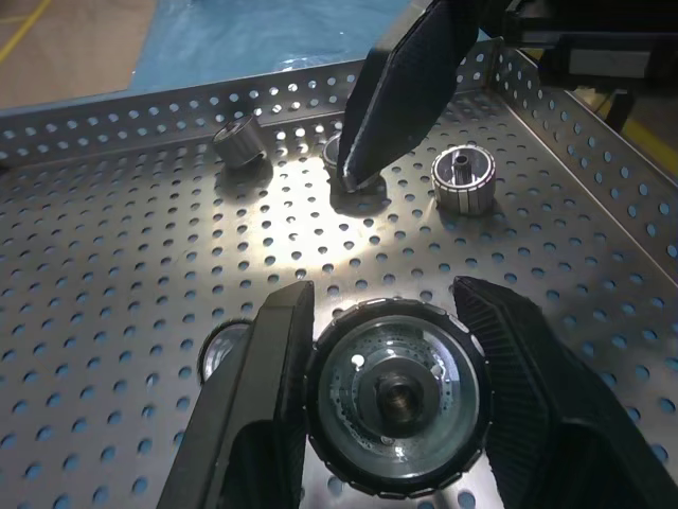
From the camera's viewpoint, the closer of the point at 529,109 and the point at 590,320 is the point at 590,320.
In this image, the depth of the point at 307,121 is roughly 327 mm.
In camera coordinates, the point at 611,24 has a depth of 103 mm.
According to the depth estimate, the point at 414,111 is 107 mm from the camera.
